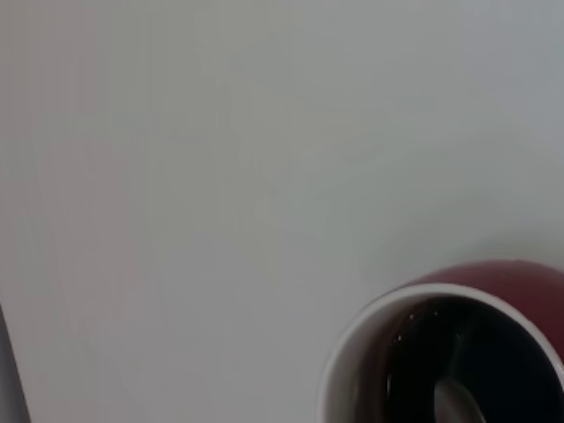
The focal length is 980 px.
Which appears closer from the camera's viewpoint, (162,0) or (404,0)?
(404,0)

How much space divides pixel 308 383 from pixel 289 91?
120mm

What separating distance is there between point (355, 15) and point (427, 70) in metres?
0.040

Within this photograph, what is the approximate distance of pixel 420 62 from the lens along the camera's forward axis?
38.0cm

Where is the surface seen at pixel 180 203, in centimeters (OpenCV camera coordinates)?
(-4.5, -0.4, 43.7)

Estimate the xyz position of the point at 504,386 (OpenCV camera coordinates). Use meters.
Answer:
(0.077, 0.061, 0.342)

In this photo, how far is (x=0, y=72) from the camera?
0.500 meters

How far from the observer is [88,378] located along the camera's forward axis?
459mm

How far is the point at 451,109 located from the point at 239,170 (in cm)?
9.8

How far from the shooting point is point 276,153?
1.352 ft

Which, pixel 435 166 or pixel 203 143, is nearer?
pixel 435 166

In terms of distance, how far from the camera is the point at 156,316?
440 millimetres

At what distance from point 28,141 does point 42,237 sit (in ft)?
0.159

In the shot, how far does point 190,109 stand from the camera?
1.433 ft

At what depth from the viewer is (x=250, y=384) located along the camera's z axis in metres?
0.413

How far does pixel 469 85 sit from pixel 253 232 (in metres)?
0.110

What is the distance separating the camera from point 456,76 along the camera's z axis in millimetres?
372

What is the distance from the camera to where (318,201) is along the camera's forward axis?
0.400 m

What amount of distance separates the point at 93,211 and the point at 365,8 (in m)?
0.162

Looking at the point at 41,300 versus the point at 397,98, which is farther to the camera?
the point at 41,300

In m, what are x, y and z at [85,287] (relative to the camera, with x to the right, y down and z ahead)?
(-0.092, 0.036, 0.463)
